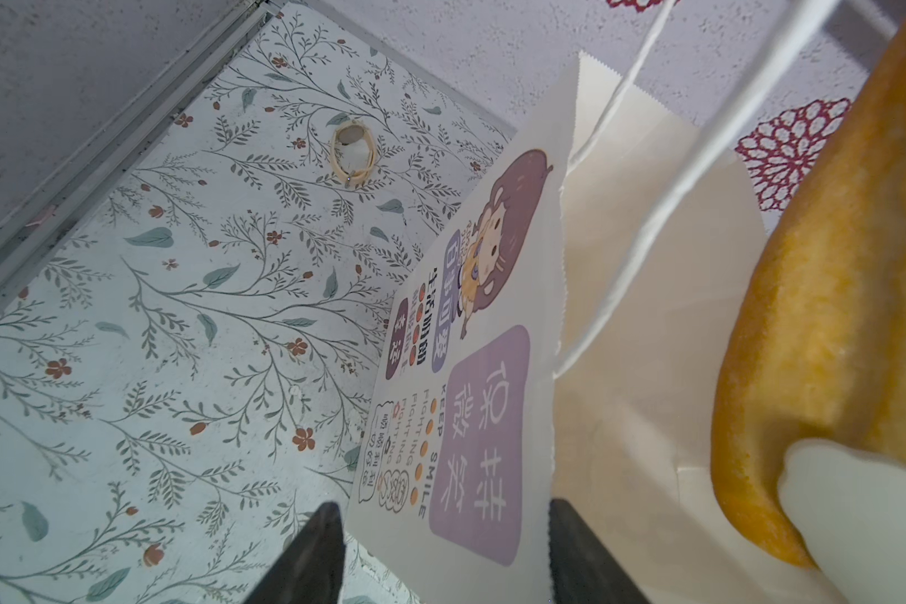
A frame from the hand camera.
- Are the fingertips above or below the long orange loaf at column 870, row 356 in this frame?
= below
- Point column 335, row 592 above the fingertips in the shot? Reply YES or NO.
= NO
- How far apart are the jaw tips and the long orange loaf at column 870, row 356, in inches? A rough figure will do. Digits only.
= 6
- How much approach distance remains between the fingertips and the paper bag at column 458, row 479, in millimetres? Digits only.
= 37
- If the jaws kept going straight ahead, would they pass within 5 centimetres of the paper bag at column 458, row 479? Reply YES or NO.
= YES
